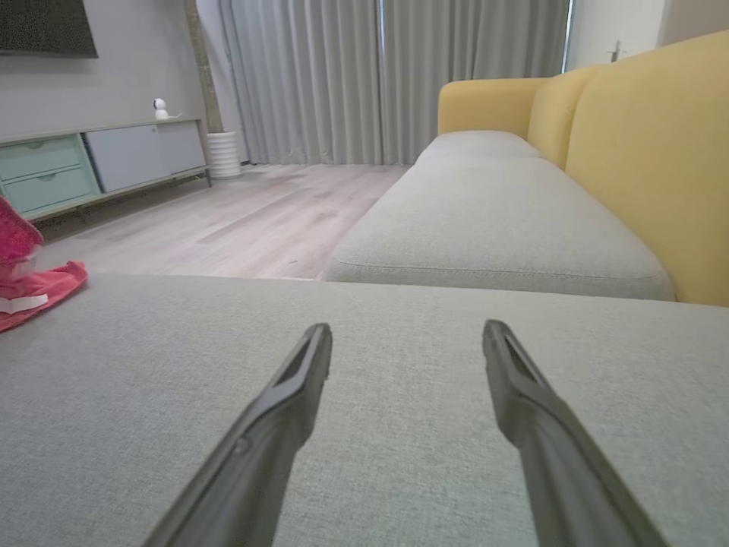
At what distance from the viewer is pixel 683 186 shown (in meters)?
0.550

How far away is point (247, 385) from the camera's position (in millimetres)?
269

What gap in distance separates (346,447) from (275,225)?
1.916 m

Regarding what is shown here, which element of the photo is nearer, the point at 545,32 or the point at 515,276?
the point at 515,276

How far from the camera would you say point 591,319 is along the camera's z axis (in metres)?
0.330

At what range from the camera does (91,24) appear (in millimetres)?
2511

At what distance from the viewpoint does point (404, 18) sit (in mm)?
3276

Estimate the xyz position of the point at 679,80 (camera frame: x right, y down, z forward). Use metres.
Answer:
(0.552, -0.344, 0.616)

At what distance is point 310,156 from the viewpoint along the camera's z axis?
13.054 ft

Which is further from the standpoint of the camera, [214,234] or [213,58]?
[213,58]

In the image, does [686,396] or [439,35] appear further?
[439,35]

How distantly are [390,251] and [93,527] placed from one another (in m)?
0.490

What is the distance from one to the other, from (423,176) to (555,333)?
2.838ft

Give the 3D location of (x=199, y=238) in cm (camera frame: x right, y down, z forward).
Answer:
(-79.7, -16.4, 191.5)

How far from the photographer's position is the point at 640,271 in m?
0.514

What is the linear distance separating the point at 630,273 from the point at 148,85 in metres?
3.398

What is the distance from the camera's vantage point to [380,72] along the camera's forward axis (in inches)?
137.50
